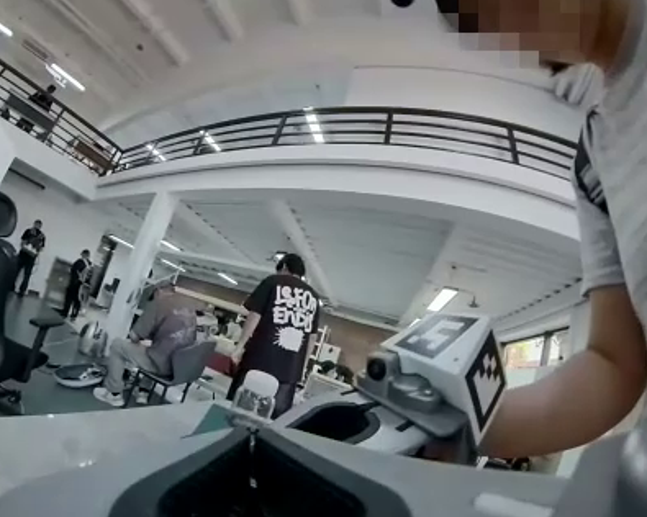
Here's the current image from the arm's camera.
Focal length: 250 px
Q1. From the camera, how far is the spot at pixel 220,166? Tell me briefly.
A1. The depth is 2.77 meters.

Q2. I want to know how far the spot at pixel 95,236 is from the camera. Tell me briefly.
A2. Close to 4.25 meters.

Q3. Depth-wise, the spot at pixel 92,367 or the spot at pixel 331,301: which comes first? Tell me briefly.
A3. I'd say the spot at pixel 92,367.

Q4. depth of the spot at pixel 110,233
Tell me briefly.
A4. It's about 4.52 meters away.

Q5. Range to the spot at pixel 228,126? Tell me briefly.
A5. Roughly 3.55 meters from the viewpoint.

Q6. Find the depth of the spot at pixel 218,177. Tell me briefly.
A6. Roughly 2.79 meters.

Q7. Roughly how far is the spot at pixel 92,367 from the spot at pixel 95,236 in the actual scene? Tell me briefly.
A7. It comes to 4.52 meters.

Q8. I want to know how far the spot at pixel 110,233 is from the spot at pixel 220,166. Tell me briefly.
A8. Roughly 4.16 meters.

